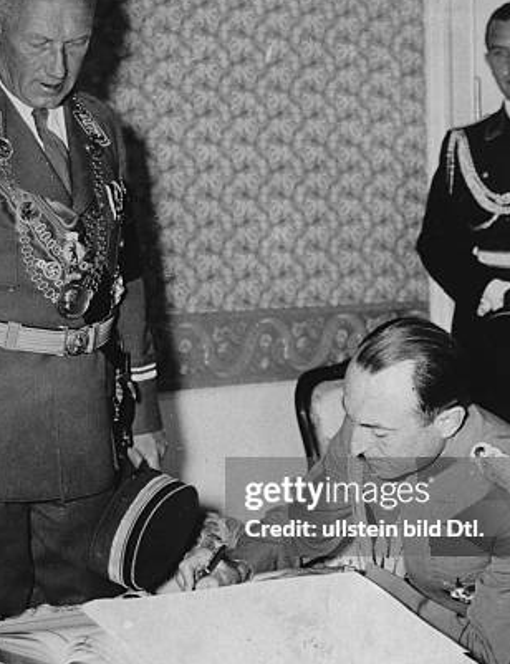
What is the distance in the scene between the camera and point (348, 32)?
2.72 metres

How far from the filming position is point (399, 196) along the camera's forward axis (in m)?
2.84

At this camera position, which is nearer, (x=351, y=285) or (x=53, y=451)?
(x=53, y=451)

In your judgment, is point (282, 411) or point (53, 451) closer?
point (53, 451)

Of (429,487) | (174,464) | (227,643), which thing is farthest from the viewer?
(174,464)

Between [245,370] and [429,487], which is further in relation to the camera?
[245,370]

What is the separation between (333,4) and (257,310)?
2.28 feet

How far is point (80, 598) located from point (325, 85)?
1428 millimetres

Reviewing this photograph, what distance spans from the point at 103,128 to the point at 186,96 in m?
0.76

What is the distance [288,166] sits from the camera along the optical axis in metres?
2.69

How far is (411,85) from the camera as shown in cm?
281

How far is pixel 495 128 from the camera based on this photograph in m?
2.67

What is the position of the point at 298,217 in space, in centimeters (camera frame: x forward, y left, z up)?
(272, -10, 25)

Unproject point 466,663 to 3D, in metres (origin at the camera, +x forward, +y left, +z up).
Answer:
(1.04, -0.18, -0.28)

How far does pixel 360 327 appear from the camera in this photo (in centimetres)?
284

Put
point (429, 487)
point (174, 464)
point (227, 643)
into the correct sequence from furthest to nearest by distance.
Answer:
1. point (174, 464)
2. point (429, 487)
3. point (227, 643)

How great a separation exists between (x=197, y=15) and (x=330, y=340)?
78 cm

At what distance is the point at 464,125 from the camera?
280 cm

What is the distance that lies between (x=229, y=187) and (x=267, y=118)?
0.58ft

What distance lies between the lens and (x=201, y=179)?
2579mm

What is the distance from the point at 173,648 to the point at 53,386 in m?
0.71

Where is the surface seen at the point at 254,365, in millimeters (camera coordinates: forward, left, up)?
(2697, 2, -73)

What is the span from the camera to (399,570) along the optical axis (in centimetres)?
155
